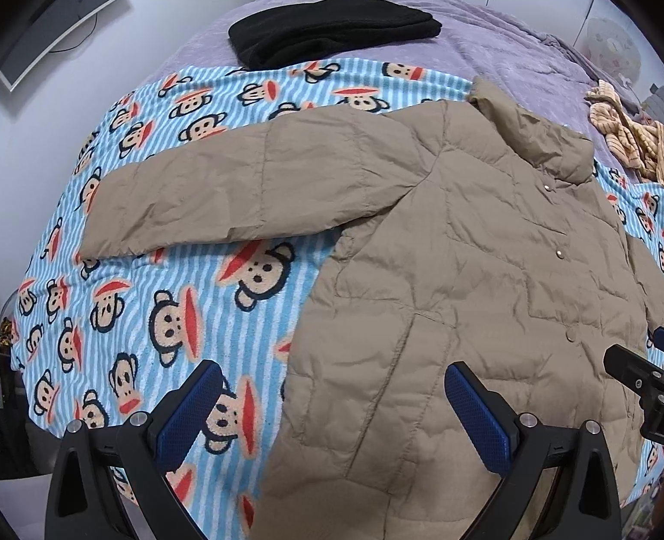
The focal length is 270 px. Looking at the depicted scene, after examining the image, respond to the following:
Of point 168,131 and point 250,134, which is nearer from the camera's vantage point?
point 250,134

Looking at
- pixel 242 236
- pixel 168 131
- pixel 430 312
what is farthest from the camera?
pixel 168 131

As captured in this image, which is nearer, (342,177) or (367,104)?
(342,177)

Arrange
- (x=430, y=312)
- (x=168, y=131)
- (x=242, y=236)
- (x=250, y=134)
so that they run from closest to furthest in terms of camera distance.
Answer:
(x=430, y=312) → (x=242, y=236) → (x=250, y=134) → (x=168, y=131)

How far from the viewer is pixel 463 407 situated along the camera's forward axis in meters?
0.086

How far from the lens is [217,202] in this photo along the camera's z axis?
9.88 inches

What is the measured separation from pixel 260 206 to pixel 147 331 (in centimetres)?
17.9

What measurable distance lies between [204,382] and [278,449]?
0.124 metres

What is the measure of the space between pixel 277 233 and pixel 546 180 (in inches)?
14.33

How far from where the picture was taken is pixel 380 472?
159 millimetres

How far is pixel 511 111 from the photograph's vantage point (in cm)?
25.1

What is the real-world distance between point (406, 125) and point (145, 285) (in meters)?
0.354

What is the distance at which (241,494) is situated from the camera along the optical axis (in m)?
0.171

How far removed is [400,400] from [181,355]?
8.17 inches

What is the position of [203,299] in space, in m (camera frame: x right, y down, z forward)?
(-0.129, 0.028, 0.243)

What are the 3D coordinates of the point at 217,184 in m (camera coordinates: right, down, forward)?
(-0.123, -0.093, 0.259)

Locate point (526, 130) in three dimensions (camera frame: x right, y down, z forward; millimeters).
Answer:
(262, -194, 252)

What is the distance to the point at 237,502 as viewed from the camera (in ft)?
0.543

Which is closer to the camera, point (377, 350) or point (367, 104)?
point (377, 350)

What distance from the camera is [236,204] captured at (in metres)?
0.246

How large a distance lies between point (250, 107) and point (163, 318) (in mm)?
299

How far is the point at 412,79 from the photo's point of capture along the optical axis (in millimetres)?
342

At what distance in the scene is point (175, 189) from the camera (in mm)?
265
